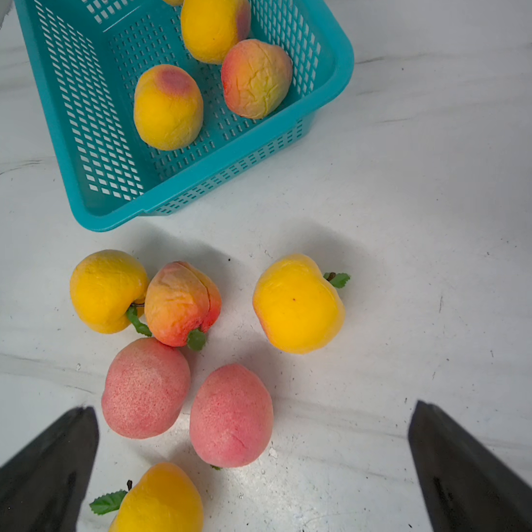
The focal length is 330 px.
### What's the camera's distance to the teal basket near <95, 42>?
It's roughly 17.6 in from the lens.

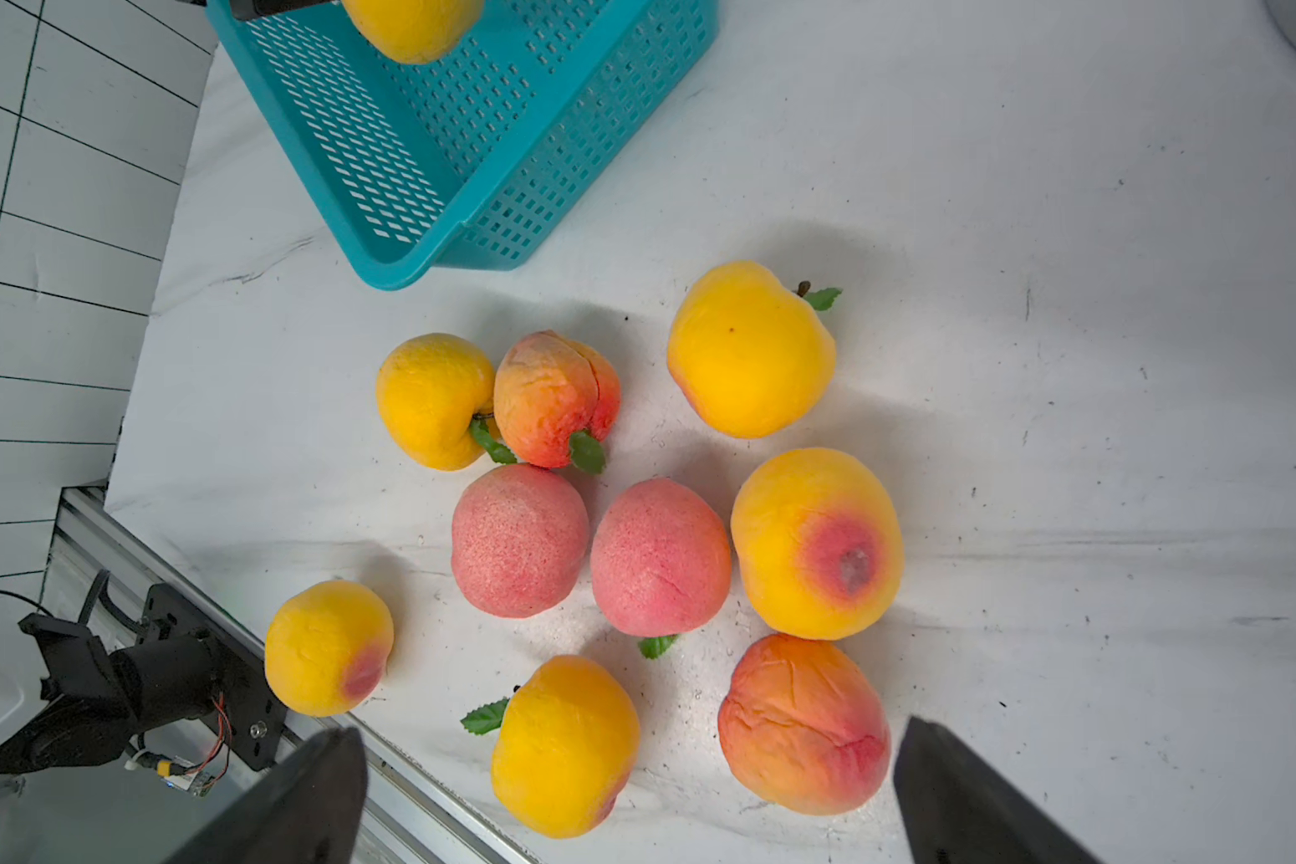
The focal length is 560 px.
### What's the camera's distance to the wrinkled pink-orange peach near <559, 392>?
It's roughly 11.5 in from the lens.

